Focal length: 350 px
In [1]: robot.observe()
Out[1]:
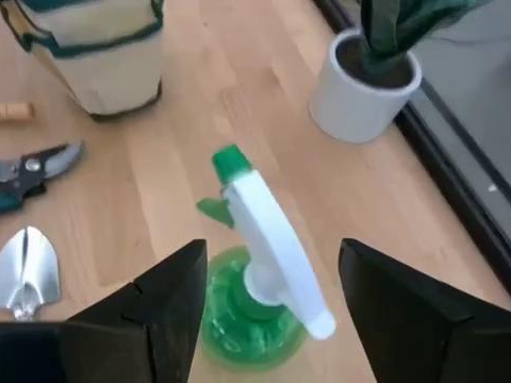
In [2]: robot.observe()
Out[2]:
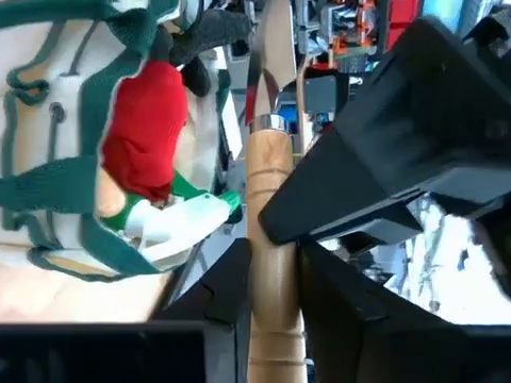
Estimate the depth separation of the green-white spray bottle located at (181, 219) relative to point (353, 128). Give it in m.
0.129

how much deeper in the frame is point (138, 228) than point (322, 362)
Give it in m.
0.126

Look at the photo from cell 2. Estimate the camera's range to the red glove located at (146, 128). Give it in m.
0.215

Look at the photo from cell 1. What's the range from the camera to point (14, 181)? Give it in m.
0.288

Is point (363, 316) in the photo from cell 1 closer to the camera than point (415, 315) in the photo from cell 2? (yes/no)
no

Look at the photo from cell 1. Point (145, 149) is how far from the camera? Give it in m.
0.338

